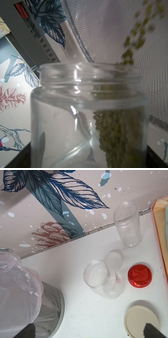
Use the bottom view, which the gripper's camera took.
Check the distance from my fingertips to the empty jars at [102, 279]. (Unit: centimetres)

15.1 cm.

